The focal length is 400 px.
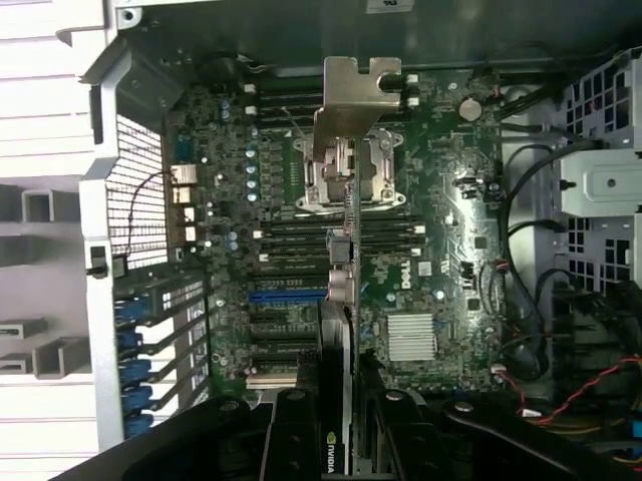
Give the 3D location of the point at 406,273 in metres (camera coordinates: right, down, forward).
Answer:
(0.082, 0.026, 0.373)

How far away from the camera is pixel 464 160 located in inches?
14.39

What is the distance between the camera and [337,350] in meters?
0.14

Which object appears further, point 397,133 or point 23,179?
point 23,179

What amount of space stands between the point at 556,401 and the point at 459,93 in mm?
281

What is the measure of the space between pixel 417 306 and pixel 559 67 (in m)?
0.25

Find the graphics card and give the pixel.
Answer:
(344, 265)

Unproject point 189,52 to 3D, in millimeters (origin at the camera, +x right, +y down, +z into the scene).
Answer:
(-104, -152, 310)

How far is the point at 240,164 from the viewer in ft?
1.23

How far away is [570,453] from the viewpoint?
0.08m

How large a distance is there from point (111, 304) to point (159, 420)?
0.340ft

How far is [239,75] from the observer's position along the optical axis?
0.36 m

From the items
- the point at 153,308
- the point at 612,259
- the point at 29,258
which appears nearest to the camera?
the point at 153,308

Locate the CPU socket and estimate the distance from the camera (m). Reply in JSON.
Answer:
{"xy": [310, 169], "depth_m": 0.370}

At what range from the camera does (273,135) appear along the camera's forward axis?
0.37 m

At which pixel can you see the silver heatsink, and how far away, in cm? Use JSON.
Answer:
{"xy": [410, 335], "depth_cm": 37.0}

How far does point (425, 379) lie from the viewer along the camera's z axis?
37.5 centimetres

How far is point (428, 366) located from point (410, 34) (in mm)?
289

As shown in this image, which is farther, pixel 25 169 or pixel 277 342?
pixel 25 169

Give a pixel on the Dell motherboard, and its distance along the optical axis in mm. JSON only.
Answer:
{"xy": [442, 229], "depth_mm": 369}

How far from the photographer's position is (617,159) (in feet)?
0.92
